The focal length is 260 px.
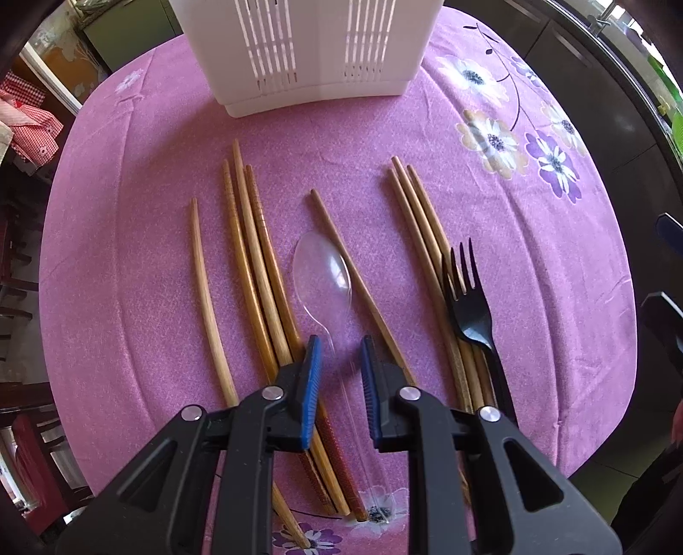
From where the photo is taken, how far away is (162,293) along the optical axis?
5.12 inches

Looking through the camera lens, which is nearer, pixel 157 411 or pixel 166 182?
pixel 157 411

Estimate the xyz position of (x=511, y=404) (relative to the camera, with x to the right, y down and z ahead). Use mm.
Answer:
(105, 76, 122)

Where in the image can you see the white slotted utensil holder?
(307, 47)

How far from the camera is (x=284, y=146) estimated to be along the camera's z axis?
145 millimetres

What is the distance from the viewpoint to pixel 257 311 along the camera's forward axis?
127 millimetres

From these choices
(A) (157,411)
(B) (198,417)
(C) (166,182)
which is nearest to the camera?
(B) (198,417)

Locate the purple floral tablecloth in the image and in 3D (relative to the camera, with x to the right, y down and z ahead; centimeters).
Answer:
(128,239), at (-14.2, -2.7, 13.4)

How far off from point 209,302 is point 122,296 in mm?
72

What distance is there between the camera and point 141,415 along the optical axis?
11.7 cm

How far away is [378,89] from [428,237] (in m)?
0.111

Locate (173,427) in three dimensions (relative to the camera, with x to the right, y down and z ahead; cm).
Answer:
(-4.8, 4.3, 5.6)

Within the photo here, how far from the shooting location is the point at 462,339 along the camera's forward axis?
125mm

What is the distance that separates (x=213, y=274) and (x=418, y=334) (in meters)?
0.115

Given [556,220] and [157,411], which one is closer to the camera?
[157,411]

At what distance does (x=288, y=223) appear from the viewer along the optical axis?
138 mm

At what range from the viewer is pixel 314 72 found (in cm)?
12.1

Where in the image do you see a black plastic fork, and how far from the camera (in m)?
(470, 308), 0.124 m

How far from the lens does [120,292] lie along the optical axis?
12.9 centimetres

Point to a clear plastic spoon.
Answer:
[322,273]

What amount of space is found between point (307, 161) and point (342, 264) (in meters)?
0.066
